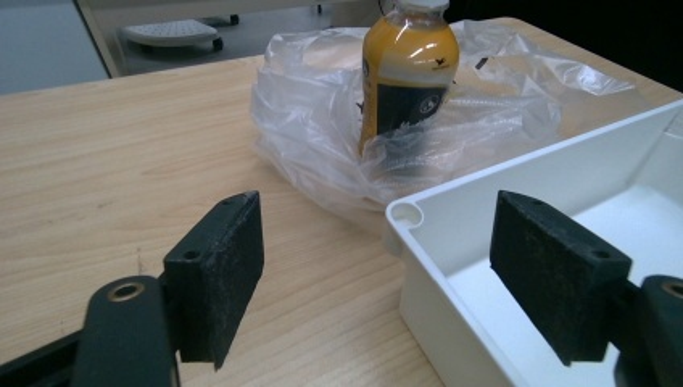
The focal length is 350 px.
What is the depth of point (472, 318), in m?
0.141
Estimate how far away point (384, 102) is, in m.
0.213
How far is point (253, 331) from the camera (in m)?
0.209
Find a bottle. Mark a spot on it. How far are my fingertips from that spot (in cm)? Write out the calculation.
Where the fingertips would meet: pixel (371, 216), depth ≈ 11.4 cm
Bottle: pixel (411, 50), depth ≈ 19.0 cm
Ahead = object depth - fingertip depth = 19.0 - 11.4 = 7.6 cm
Right of the fingertips ≈ 2.8 cm
Down from the fingertips ≈ -8.5 cm
Distance = √(ahead² + right² + down²) = √(7.6² + 2.8² + (-8.5)²) = 11.7 cm
